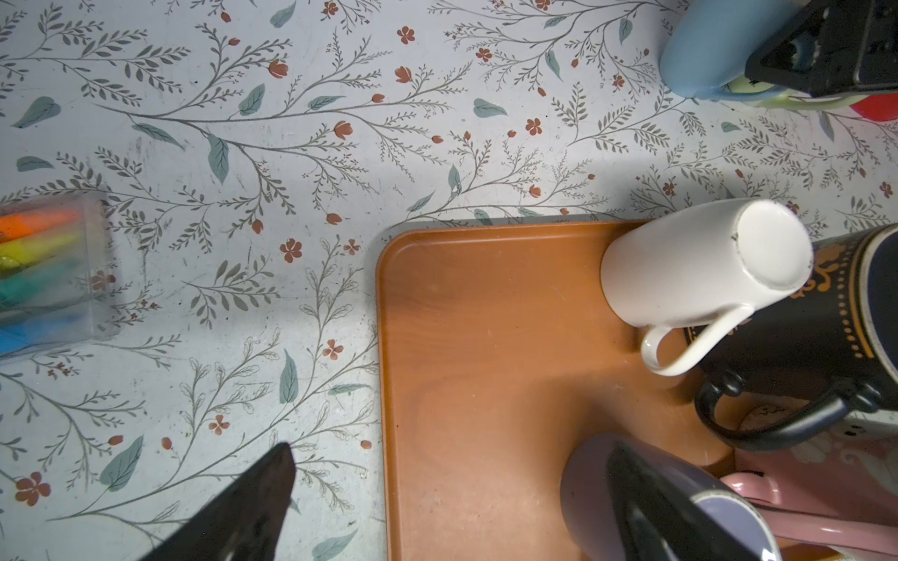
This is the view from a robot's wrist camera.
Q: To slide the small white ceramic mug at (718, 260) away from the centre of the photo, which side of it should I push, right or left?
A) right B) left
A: B) left
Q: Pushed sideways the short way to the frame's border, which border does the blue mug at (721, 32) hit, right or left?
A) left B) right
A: B) right
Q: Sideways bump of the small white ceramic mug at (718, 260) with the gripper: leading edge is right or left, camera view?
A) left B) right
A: B) right
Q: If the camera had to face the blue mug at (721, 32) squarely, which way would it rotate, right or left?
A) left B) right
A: B) right
